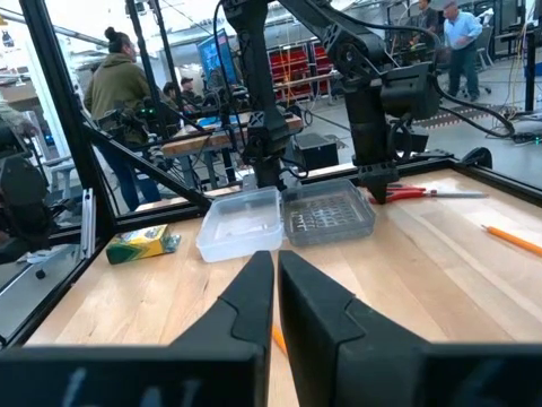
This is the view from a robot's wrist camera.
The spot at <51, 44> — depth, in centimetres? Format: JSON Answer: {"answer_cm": 64.6}
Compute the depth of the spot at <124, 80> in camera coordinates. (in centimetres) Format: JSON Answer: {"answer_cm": 277.4}
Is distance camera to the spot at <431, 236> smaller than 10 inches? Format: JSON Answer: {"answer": false}
